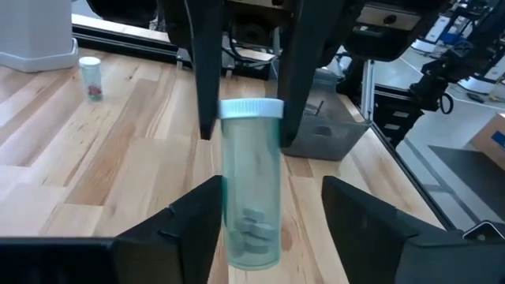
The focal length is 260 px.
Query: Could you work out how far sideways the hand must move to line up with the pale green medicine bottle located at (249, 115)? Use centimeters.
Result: It comes to 1.2cm to the left.
